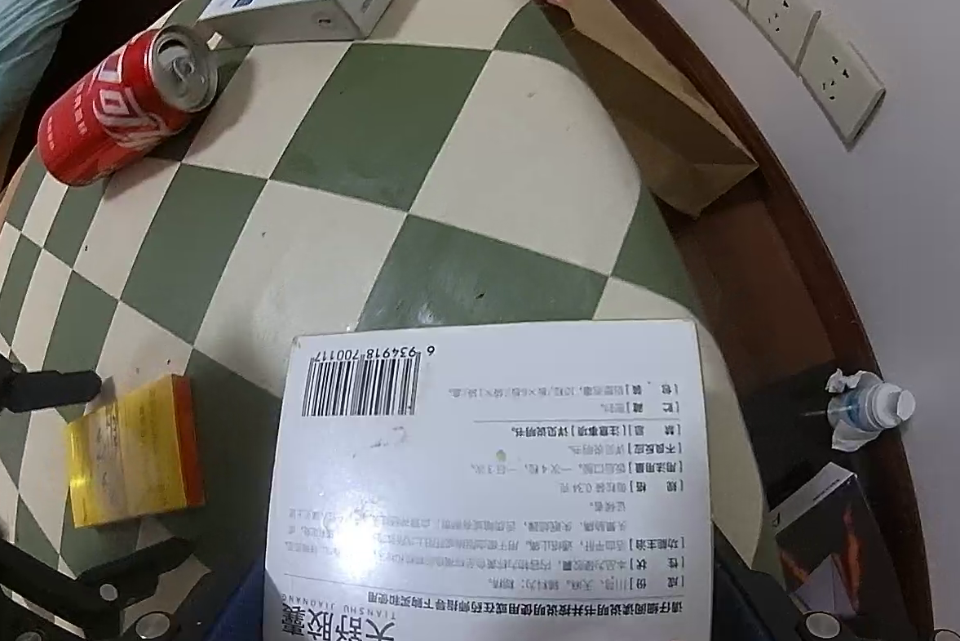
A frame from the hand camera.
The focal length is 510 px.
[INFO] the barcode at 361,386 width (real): 1.2 centimeters
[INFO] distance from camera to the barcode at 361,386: 9.7 centimeters
